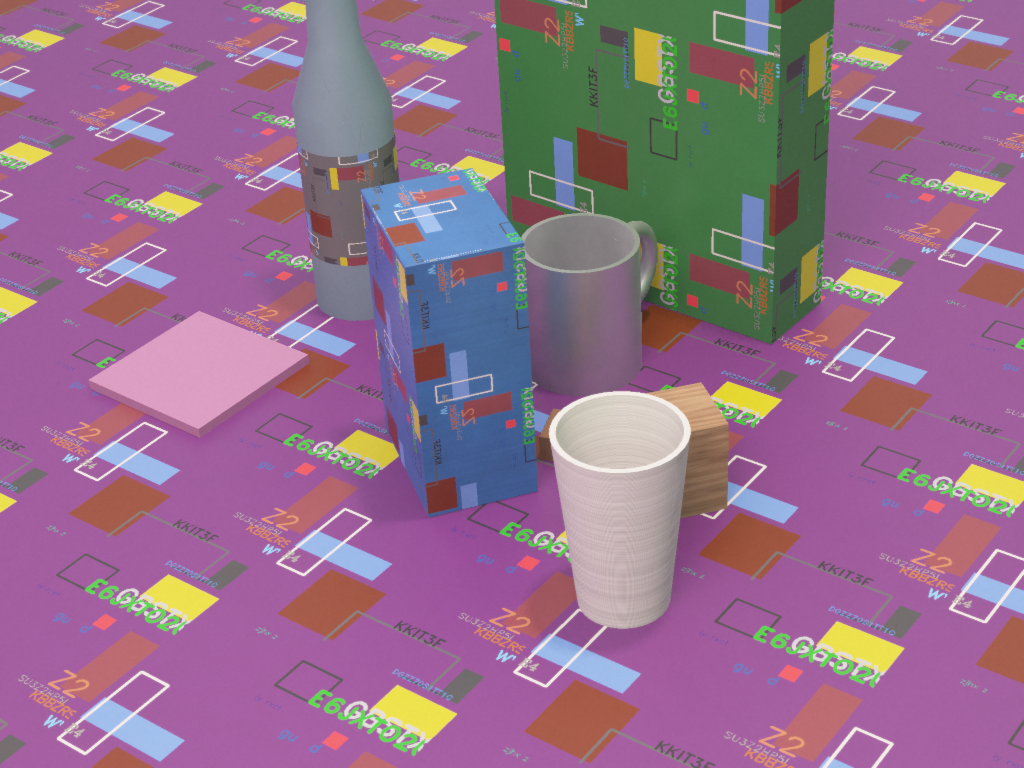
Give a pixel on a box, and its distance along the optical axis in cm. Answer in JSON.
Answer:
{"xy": [452, 339], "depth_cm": 96.8}

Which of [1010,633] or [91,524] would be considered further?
[91,524]

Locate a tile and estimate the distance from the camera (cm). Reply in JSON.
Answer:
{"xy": [199, 373], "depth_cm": 114.3}

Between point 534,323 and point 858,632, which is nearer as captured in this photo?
point 858,632

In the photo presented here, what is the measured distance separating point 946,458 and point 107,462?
471mm

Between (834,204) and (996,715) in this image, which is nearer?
(996,715)

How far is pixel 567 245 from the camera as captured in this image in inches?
44.59

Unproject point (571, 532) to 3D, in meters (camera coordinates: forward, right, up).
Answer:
(0.919, 0.029, -0.072)

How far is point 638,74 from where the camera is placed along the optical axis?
1.113 m

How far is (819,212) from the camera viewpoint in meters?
1.143

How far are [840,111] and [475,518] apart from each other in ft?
1.775

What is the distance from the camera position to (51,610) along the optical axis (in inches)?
38.42

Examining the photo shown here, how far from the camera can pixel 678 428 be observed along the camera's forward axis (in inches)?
35.95

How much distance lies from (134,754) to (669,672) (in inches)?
10.06

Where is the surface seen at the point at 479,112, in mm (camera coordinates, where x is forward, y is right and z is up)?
(1437, -25, 205)

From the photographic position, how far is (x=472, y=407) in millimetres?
994

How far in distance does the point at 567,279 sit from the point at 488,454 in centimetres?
12.0

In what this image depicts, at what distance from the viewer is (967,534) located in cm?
98.9

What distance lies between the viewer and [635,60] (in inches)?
43.67
